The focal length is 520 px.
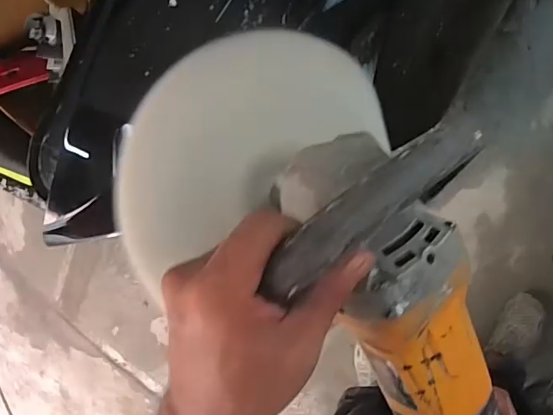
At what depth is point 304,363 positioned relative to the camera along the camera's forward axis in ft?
0.756

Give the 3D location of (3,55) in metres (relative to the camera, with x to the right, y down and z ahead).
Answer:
(-0.600, -0.362, 1.000)

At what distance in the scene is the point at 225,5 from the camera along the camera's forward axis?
14.51 inches

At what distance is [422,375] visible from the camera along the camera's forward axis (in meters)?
0.327

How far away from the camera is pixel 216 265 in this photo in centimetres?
22.5

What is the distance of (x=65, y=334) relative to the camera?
1.707m

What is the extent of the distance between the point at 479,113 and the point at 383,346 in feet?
3.743

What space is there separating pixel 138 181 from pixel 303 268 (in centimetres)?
17.1

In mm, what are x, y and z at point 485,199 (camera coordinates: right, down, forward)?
(531, -35, 1252)

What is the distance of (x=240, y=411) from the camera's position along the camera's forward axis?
231mm

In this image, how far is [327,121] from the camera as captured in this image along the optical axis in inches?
15.67

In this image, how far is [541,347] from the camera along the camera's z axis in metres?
1.123

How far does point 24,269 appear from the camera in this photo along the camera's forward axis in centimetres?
182.3

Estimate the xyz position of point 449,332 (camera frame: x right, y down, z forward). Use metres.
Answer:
(0.115, 0.081, 0.321)
